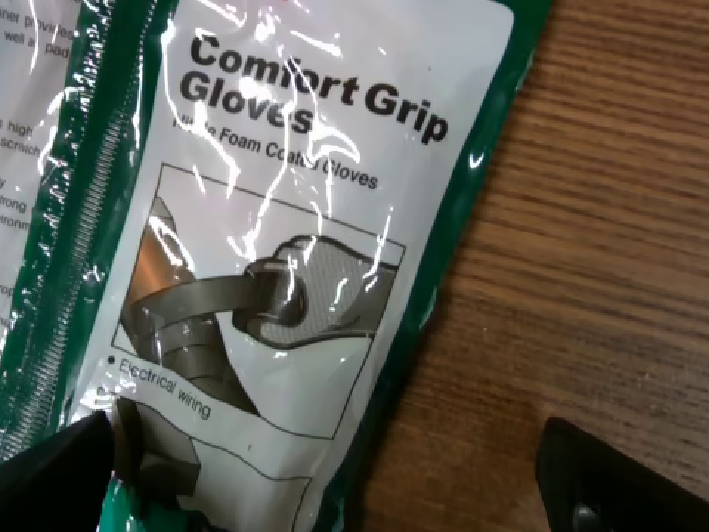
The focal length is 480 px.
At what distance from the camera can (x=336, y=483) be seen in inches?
3.70

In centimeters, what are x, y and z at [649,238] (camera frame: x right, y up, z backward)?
(5.7, 0.5, -9.6)

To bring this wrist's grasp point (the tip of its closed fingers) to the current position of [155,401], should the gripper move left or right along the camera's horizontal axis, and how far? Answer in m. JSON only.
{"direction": "left", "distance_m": 0.032}

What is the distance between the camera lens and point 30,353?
0.096 meters

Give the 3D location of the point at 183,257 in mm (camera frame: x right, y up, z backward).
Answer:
(-33, 2, -90)

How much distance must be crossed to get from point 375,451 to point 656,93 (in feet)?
0.297

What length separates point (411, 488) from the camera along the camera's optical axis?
103 millimetres

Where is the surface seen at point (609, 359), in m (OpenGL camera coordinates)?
(0.050, -0.019, -0.098)

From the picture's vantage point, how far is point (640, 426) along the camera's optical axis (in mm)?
98

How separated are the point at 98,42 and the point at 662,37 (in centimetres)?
10.8

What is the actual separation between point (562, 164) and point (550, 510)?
6.7 centimetres

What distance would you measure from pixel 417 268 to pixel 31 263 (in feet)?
0.259

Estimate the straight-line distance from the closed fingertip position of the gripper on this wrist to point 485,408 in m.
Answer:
0.034

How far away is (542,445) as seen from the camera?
96mm

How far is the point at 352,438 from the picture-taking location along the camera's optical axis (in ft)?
0.300

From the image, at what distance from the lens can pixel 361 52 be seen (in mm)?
85

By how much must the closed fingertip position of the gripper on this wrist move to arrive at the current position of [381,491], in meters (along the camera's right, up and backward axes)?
(0.012, -0.014, -0.008)

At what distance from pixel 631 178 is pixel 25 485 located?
0.116m

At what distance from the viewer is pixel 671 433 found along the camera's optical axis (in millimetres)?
98

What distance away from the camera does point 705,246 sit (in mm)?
96
